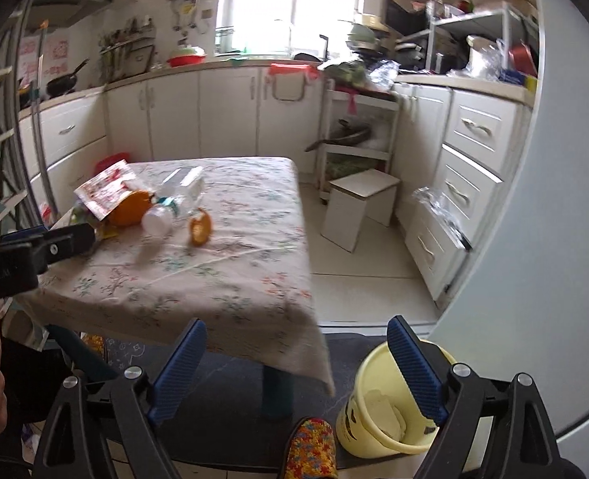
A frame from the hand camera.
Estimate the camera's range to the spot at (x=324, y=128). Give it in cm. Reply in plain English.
The distance from the camera to the spot at (x=324, y=128) is 132.2 cm.

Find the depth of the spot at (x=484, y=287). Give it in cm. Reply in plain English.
The camera sees the spot at (x=484, y=287) at a depth of 37.0 cm.

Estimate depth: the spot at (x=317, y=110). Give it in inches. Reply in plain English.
Looking through the camera, the spot at (x=317, y=110) is about 50.6 in away.

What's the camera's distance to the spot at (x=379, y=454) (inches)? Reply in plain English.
From the lens, the spot at (x=379, y=454) is about 13.9 in away.

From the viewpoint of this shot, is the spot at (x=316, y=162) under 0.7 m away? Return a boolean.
False

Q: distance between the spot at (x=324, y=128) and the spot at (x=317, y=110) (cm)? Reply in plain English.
The real-world distance between the spot at (x=324, y=128) and the spot at (x=317, y=110) is approximately 11.1 cm.

